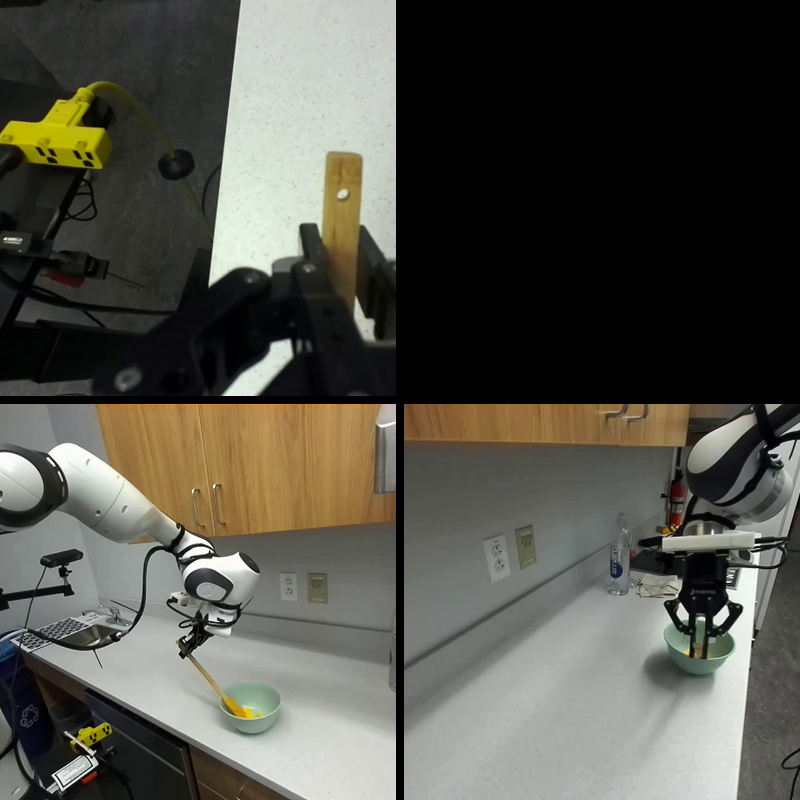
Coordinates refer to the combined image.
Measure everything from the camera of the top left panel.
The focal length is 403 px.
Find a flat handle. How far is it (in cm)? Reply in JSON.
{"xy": [341, 212], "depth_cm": 14.7}
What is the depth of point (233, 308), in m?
0.106
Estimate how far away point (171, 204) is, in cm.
133.0
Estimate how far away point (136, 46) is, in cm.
164.2
